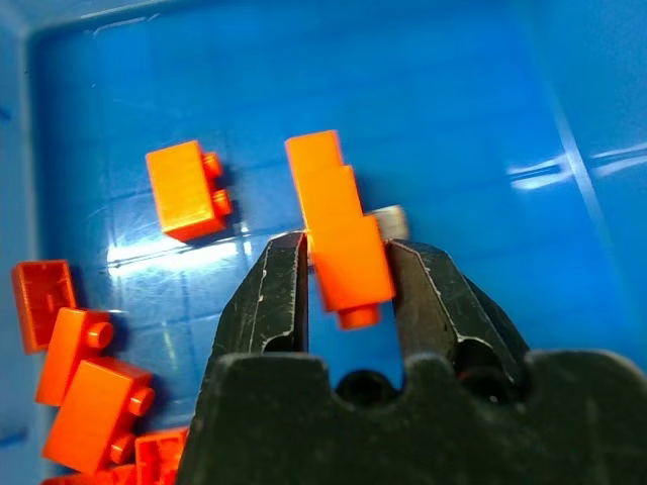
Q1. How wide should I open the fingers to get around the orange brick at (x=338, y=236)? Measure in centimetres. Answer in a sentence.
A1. The real-world width of the orange brick at (x=338, y=236) is close to 1.9 centimetres.

